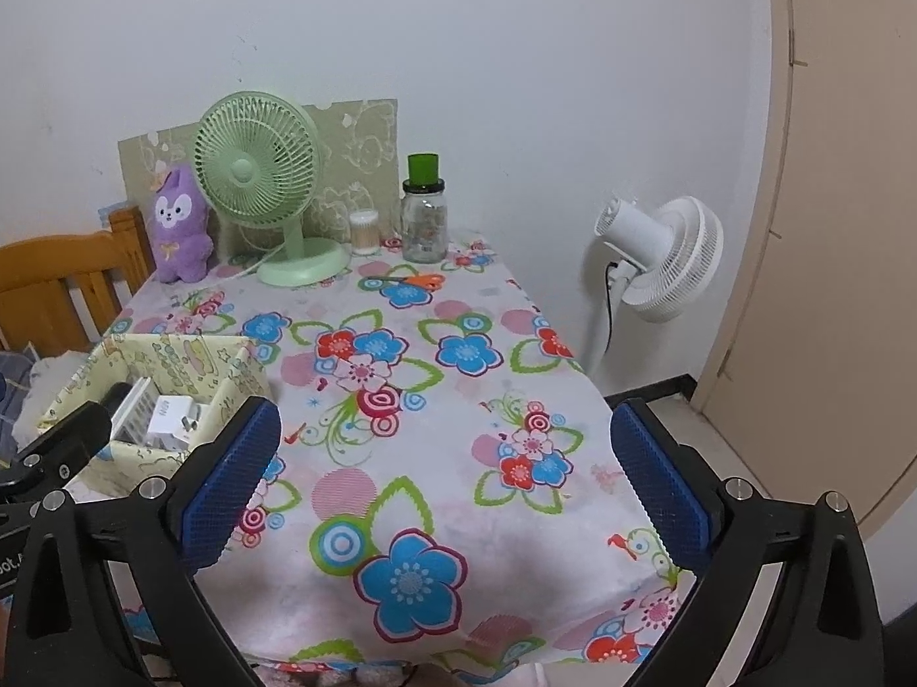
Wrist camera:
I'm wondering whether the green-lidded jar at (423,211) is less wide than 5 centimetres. No
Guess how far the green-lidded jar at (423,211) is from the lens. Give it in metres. 0.672 metres
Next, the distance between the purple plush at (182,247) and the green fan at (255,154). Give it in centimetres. 27.6 centimetres
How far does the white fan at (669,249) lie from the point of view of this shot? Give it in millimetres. 735 millimetres
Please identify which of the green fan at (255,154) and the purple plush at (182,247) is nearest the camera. The green fan
